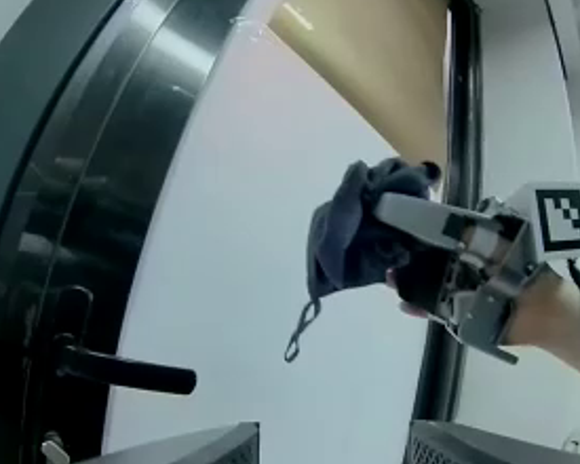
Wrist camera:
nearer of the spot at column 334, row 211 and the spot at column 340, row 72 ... the spot at column 334, row 211
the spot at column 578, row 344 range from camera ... 8.2 inches
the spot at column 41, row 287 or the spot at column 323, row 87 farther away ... the spot at column 323, row 87
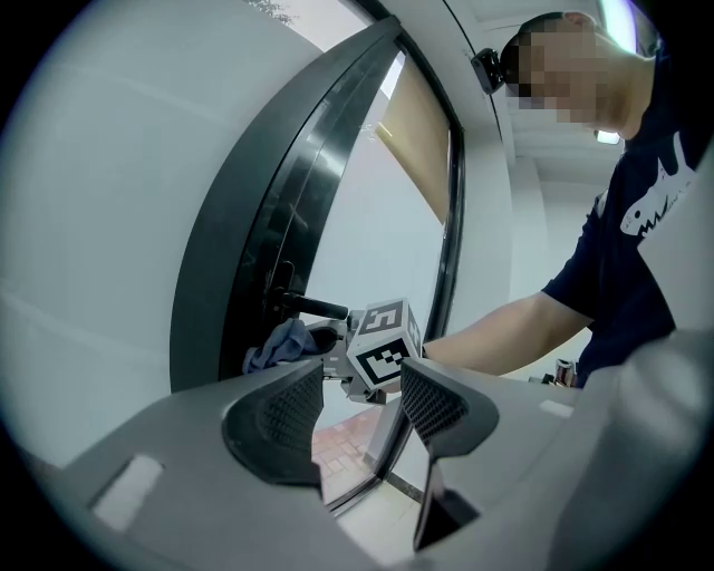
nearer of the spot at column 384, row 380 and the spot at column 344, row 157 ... the spot at column 384, row 380
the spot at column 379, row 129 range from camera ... 14.7 inches
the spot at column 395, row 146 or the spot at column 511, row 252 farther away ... the spot at column 511, row 252
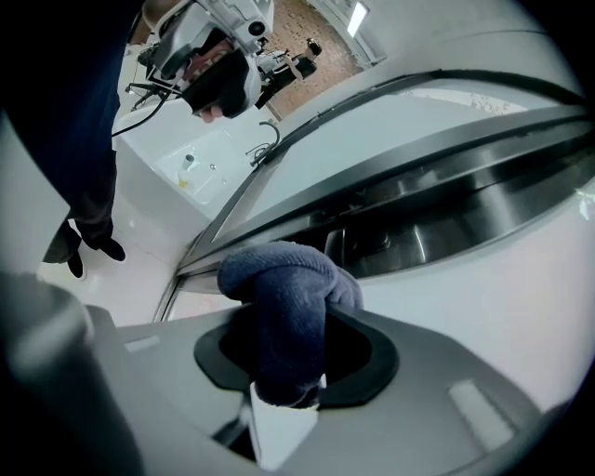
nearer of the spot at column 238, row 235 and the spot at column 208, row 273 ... the spot at column 238, row 235
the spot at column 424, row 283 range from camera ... 4.5 inches
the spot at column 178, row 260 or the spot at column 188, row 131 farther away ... the spot at column 188, row 131
